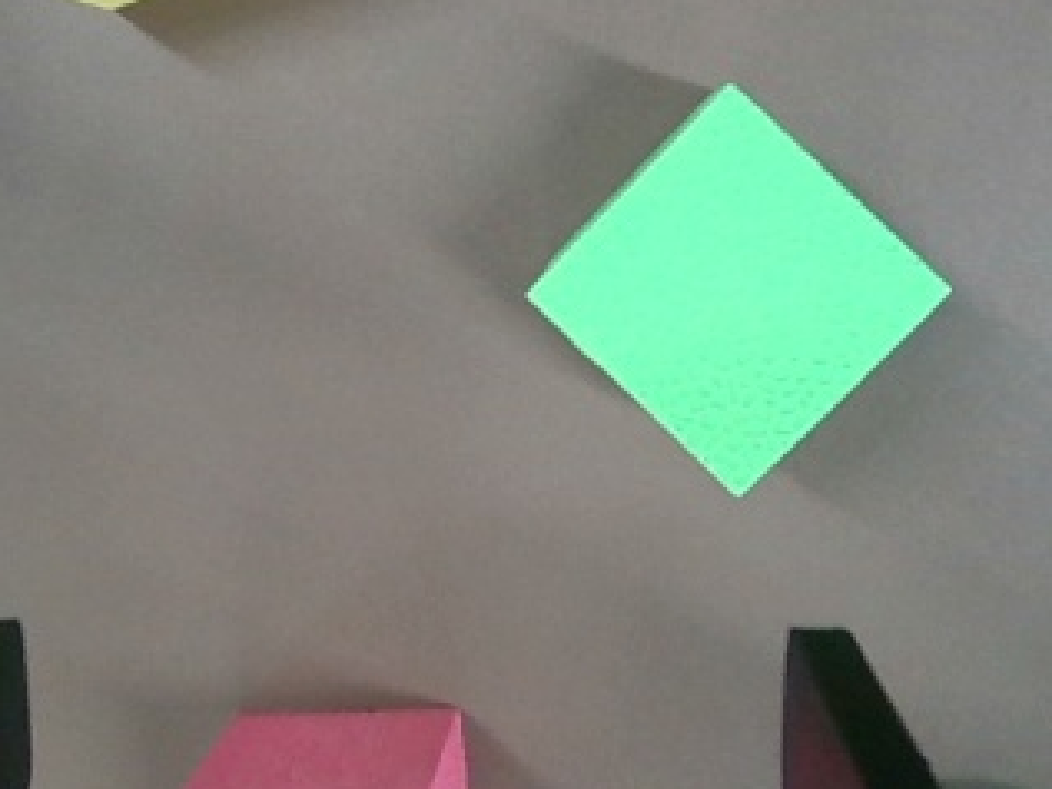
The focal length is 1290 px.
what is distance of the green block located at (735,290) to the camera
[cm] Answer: 25.7 cm
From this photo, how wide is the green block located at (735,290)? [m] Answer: 0.060 m
